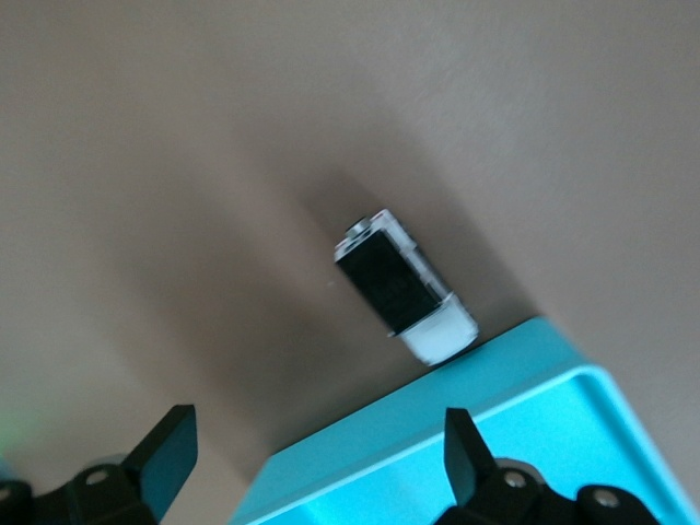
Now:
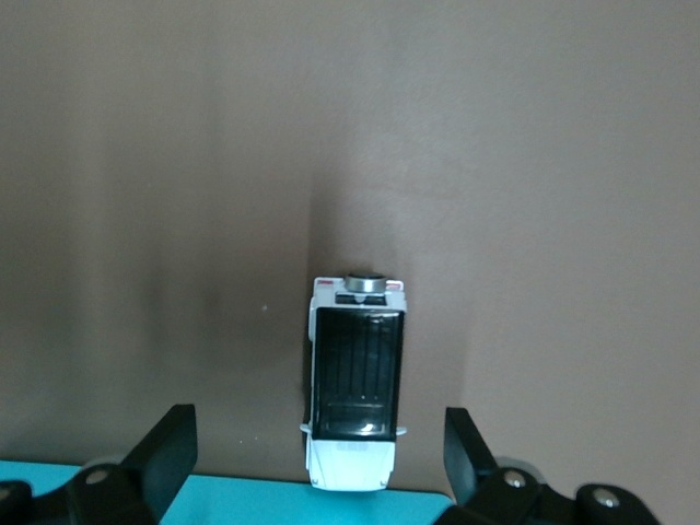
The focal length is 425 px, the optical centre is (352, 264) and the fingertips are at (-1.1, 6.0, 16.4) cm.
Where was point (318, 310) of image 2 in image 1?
[337, 264]
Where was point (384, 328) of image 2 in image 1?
[380, 244]
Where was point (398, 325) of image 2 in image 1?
[385, 238]
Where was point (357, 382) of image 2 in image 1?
[392, 285]
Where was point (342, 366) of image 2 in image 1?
[376, 284]
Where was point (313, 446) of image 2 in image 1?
[404, 341]
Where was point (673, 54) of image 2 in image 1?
out of view
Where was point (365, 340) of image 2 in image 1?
[375, 261]
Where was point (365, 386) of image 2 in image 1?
[399, 284]
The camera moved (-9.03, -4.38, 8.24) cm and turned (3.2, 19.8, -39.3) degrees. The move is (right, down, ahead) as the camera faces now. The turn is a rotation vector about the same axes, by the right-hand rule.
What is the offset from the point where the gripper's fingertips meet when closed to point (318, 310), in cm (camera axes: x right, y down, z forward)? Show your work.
In image 1: (337, 264)
Lens distortion: small
Without the rotation = (337, 264) rotated by (-3.2, -19.8, 39.3) degrees = (190, 225)
Disparity in x = 190 - 318 = -128 px
Pixels from centre = 190 - 352 = -162 px
Depth = (focal length * move right - pixels from centre * move ahead) / disparity = (425 * (-9.03) - (-162) * 8.24) / (-128) = (-3837.75 - (-1334.88)) / (-128) = -2502.87 / (-128) = 19.6 cm
Right of the camera = (x - centre x) * depth / focal length = (318 - 352) * 19.6 / 425 = -1.6 cm
Down from the camera = (y - centre y) * depth / focal length = (310 - 264) * 19.6 / 425 = 2.1 cm
From the fingertips = (right, down, depth) - fingertips = (-1.6, 2.1, 19.6) - (-1.1, 6.0, 16.4) = (-0.5, -3.9, 3.2) cm
Between the fingers? no
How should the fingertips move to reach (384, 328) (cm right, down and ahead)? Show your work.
In image 1: (380, 244)
Lens distortion: small
Without the rotation = (380, 244) rotated by (-3.2, -19.8, 39.3) degrees = (240, 239)
Disparity in x = 240 - 384 = -144 px
Pixels from centre = 240 - 352 = -112 px
Depth = (focal length * move right - pixels from centre * move ahead) / disparity = (425 * (-9.03) - (-112) * 8.24) / (-144) = (-3837.75 - (-922.88)) / (-144) = -2914.87 / (-144) = 20.2 cm
Right of the camera = (x - centre x) * depth / focal length = (384 - 352) * 20.2 / 425 = 1.5 cm
Down from the camera = (y - centre y) * depth / focal length = (328 - 264) * 20.2 / 425 = 3.0 cm
From the fingertips = (right, down, depth) - fingertips = (1.5, 3.0, 20.2) - (-1.1, 6.0, 16.4) = (2.6, -3.0, 3.8) cm
Between the fingers? no
